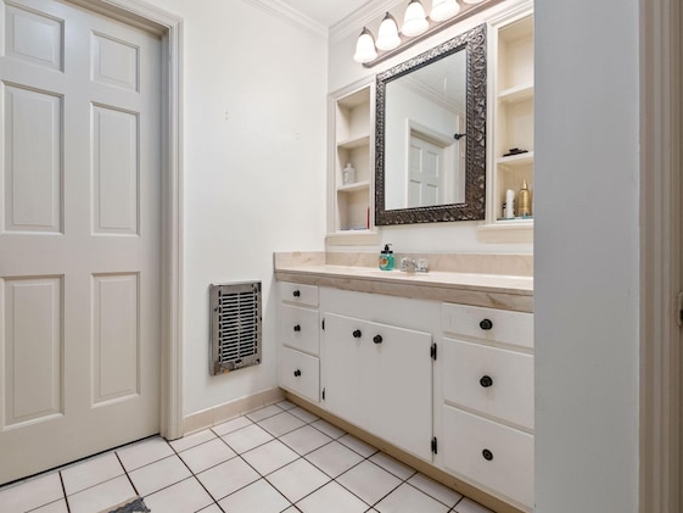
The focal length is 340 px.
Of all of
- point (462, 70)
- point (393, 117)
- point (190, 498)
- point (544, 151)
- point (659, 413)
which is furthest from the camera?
point (393, 117)

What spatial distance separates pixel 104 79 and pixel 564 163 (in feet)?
6.38

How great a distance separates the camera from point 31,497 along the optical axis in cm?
129

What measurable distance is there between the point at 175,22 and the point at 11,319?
5.23ft

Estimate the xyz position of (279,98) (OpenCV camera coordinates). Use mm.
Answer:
(-413, -1042, 2191)

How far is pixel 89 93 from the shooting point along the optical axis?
1.53m

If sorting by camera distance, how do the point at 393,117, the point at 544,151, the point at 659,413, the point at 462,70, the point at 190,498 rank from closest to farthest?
the point at 659,413 < the point at 544,151 < the point at 190,498 < the point at 462,70 < the point at 393,117

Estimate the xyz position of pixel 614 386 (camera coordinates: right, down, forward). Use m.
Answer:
(0.45, 0.22, 0.58)

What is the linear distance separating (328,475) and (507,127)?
188cm

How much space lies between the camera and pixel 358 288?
166cm

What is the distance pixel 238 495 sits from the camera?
1.34 m

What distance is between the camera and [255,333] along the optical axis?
6.71ft

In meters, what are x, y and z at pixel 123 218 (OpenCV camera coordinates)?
(-1.10, -0.19, 1.64)

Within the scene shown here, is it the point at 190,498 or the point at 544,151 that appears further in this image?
the point at 190,498

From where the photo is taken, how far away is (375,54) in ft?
6.94

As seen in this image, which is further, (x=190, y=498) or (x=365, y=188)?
(x=365, y=188)

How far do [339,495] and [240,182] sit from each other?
5.46ft

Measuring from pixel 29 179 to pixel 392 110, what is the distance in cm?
191

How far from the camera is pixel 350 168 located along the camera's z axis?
2.44 m

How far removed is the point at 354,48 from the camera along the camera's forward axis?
2323mm

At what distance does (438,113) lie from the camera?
190 cm

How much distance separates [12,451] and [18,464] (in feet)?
0.22
